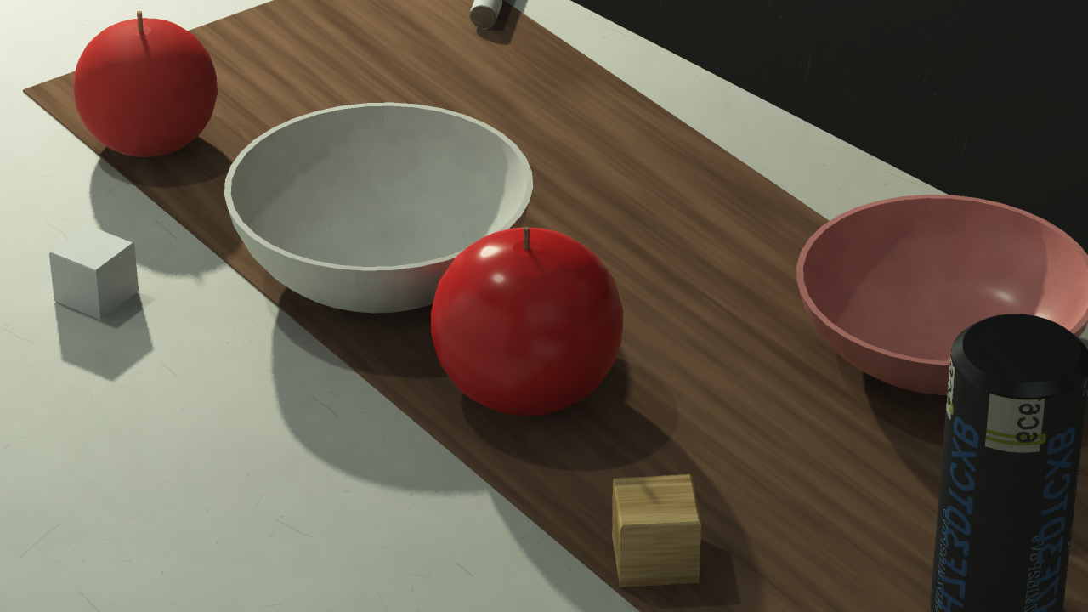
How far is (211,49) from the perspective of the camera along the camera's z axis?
67.90 inches

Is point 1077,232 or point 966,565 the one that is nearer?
point 966,565

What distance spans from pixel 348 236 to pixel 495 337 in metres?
0.177

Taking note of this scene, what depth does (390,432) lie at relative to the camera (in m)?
1.460

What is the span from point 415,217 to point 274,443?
0.576ft

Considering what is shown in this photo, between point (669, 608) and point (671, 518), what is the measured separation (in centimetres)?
3.7

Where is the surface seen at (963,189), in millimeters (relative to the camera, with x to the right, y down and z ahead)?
(264, -74, 2112)

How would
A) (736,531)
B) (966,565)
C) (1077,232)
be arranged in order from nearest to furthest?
(966,565) < (736,531) < (1077,232)

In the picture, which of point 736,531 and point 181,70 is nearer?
point 736,531

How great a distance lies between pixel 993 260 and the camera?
1534 millimetres

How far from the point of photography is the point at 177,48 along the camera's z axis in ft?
5.280

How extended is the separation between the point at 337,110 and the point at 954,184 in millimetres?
642

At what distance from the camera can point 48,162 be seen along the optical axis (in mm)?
1639

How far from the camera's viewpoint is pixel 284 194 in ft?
5.159

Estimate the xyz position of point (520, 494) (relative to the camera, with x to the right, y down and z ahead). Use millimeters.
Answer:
(-10, 80, 1422)

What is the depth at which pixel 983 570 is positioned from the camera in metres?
1.311

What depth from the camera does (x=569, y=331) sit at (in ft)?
4.665

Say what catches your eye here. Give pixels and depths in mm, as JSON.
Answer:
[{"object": "can", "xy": [1009, 467], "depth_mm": 1279}]
